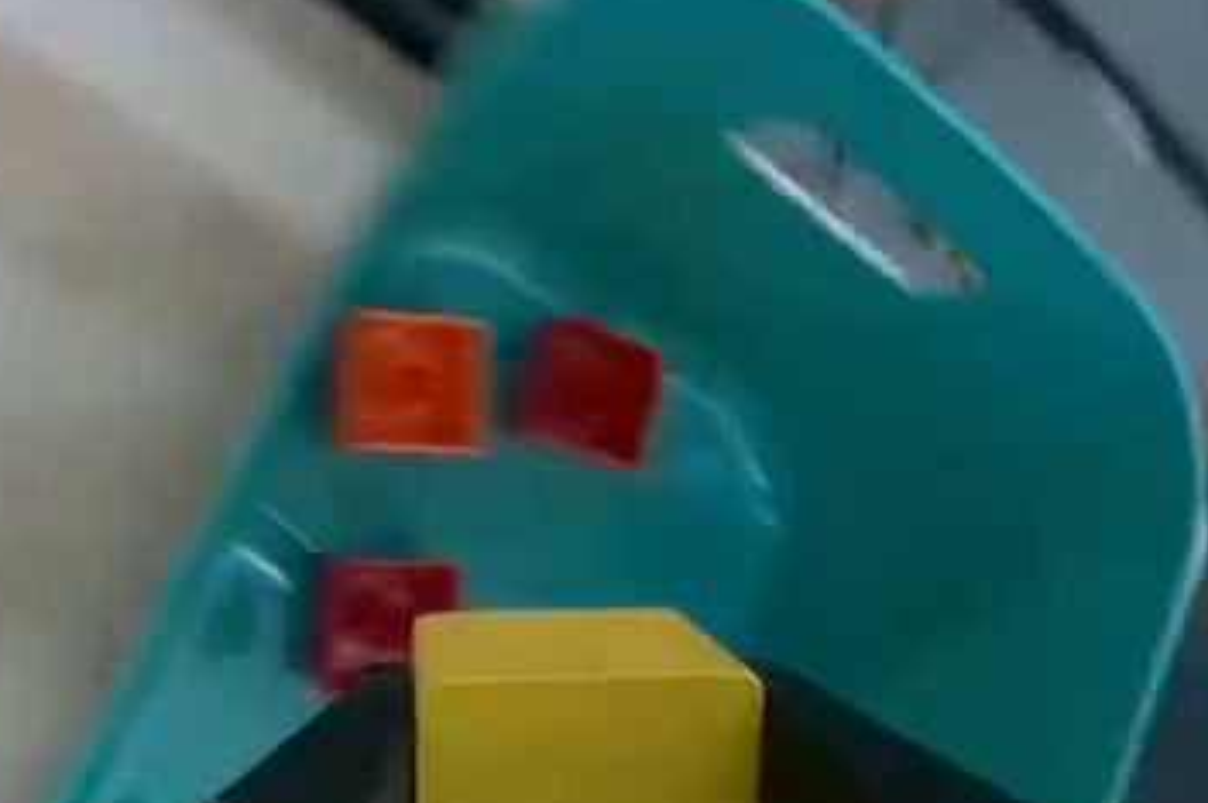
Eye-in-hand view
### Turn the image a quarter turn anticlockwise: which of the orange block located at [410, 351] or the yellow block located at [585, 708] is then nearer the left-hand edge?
the orange block

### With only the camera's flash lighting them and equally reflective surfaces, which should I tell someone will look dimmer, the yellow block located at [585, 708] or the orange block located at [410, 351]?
the orange block

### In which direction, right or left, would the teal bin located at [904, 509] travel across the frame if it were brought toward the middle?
left

